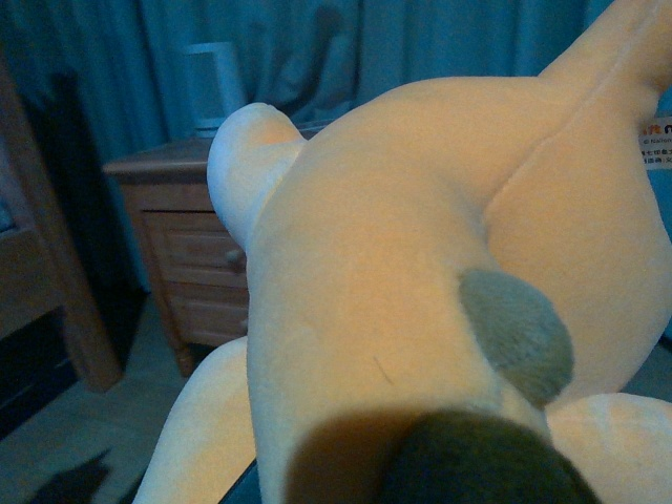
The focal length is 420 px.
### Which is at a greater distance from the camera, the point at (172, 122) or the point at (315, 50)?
Looks like the point at (172, 122).

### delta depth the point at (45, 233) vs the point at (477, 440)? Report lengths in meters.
Around 0.741 metres, I think.

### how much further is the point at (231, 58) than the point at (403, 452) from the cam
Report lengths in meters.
0.810 metres, approximately.

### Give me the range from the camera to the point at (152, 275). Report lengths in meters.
The depth is 0.879 metres.

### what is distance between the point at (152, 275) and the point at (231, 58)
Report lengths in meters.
0.494 metres or so.

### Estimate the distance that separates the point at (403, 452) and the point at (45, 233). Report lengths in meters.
They're about 0.952 metres apart.

